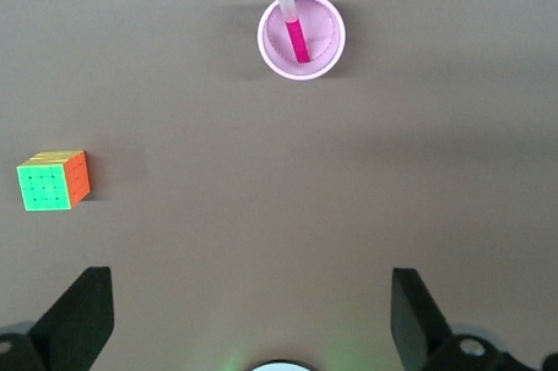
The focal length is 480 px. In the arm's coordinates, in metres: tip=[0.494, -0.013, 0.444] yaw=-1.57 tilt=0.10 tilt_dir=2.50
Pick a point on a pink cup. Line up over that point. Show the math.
Pink cup: at (324, 42)
Going straight down, the gripper lands at: (295, 106)
Gap right in the picture ≈ 0.036 m
Gap up in the picture ≈ 0.080 m
Picture right, in the arm's axes = (cos(yaw), sin(yaw)) = (cos(-1.57), sin(-1.57)) = (0.001, -1.000)
Picture up, in the arm's axes = (-sin(yaw), cos(yaw)) = (1.000, 0.001)
Move = gap right × picture right + gap up × picture up = 0.036 × (0.001, -1.000) + 0.080 × (1.000, 0.001) = (0.080, -0.036) m
Goal = tip + move = (0.494, -0.013) + (0.080, -0.036) = (0.574, -0.049) m
Distance to move = √(0.080² + (-0.036)²) = 0.088 m
Already lined up (within 0.02 m)? 0.088 ≥ 0.02, so no
